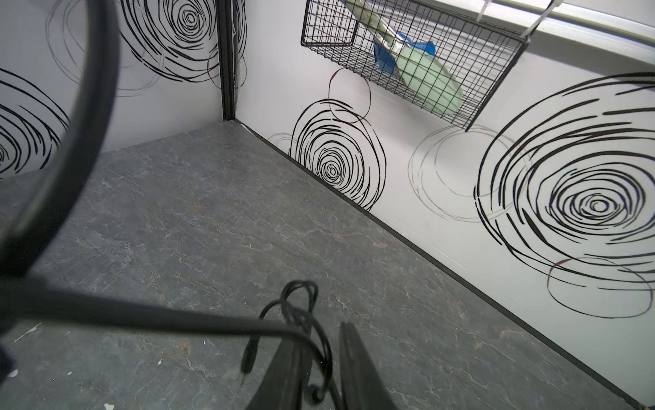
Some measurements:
Measured from the camera, the surface at 68,67 is 47 cm away.
The real-world distance between the surface at 245,186 and the surface at 127,258 is approximately 26 cm.
In this photo, of the surface at 331,237 and the surface at 190,32, the more distant one is the surface at 190,32.
Between the surface at 245,186 and the surface at 533,131, the nearer to the camera turns out to be the surface at 533,131.
The surface at 127,258 lies at roughly 38 cm from the camera.
The distance between the camera and the surface at 432,103 comes out to 28 cm.
